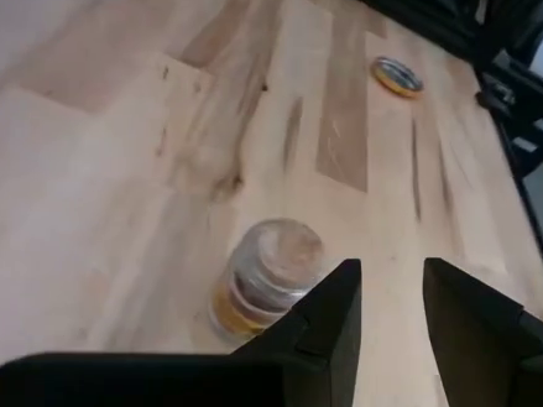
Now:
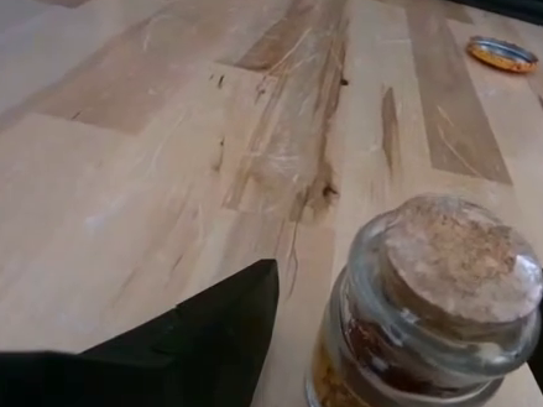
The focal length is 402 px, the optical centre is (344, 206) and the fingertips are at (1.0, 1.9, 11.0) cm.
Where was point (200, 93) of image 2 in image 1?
[149, 83]
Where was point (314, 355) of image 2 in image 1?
[215, 288]
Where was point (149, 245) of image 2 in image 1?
[108, 210]
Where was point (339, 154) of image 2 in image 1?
[250, 151]
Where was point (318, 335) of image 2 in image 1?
[219, 278]
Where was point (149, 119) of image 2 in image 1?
[106, 102]
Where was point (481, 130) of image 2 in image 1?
[359, 145]
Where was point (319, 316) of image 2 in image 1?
[219, 264]
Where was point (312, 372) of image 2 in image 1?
[212, 296]
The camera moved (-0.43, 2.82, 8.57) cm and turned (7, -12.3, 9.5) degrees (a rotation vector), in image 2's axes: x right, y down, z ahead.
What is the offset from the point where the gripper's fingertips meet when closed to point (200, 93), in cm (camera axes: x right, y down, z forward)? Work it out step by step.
In image 1: (149, 83)
Lens distortion: small
Corrected for the turn = (149, 83) rotated by (-7, 12.3, -9.5) degrees = (238, 166)
Disparity in y = 166 - 93 = 73 px
Pixels from centre = 166 - 206 = -40 px
Depth = (focal length * move down - pixels from centre * move ahead) / disparity = (402 * 2.82 - (-40) * 8.57) / 73 = (1133.64 - (-342.8)) / 73 = 1476.44 / 73 = 20.2 cm
Right of the camera = (x - centre x) * depth / focal length = (200 - 344) * 20.2 / 402 = -7.2 cm
Down from the camera = (y - centre y) * depth / focal length = (93 - 206) * 20.2 / 402 = -5.7 cm
Offset = (right, down, depth) - fingertips = (-7.2, -5.7, 20.2) - (1.0, 1.9, 11.0) = (-8.2, -7.6, 9.2) cm
Between the fingers? no
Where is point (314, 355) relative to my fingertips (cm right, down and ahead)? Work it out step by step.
In image 1: (215, 288)
Lens distortion: small
Corrected for the turn = (215, 288) rotated by (-7, 12.3, -9.5) degrees = (321, 349)
Disparity in x = 321 - 314 = 7 px, too small to triangulate
Depth by eye: about 10.6 cm
Right of the camera = (x - centre x) * depth / focal length = (314 - 344) * 10.6 / 402 = -0.8 cm
Down from the camera = (y - centre y) * depth / focal length = (355 - 206) * 10.6 / 402 = 3.9 cm
Offset = (right, down, depth) - fingertips = (-0.8, 3.9, 10.6) - (1.0, 1.9, 11.0) = (-1.8, 2.0, -0.4) cm
Between the fingers? maybe
